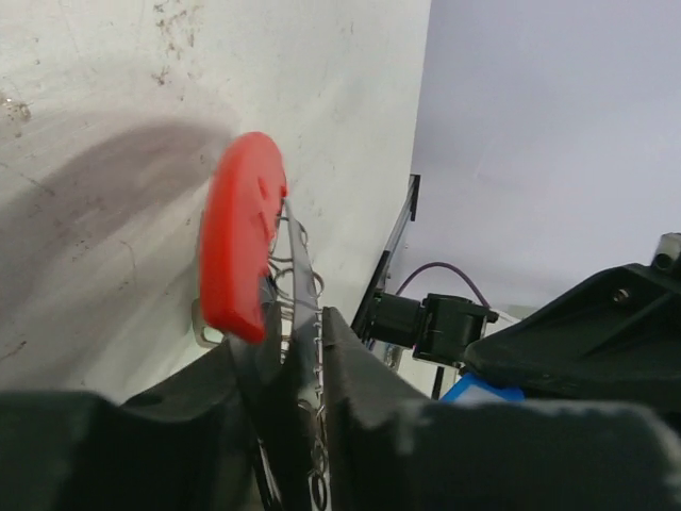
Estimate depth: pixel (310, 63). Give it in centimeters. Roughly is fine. 25cm, roughly.
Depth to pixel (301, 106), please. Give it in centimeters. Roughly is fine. I'd say 25cm.
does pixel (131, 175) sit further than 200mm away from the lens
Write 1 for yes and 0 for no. 0
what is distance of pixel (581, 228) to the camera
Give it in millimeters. Somewhere near 763mm.
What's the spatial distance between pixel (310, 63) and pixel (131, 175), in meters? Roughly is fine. I'd say 0.15m.
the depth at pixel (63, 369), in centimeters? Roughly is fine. I'd estimate 12cm.
